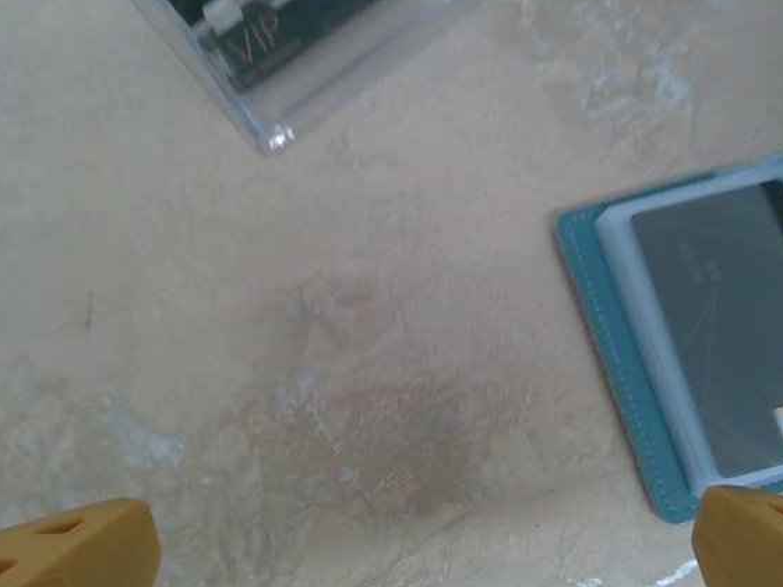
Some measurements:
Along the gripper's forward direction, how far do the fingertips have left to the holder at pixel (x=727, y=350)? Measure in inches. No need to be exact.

Close to 3 in.

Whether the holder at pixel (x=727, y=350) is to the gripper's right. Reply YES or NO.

YES

